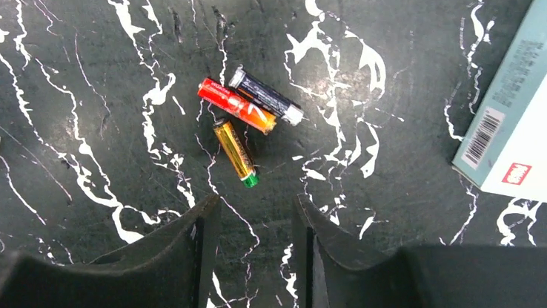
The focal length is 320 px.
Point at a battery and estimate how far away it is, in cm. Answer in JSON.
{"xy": [256, 92], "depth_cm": 16.5}
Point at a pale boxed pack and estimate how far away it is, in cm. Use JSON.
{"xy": [520, 159], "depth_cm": 16.1}
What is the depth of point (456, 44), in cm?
16.7
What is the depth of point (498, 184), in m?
0.168
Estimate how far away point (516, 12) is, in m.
0.160
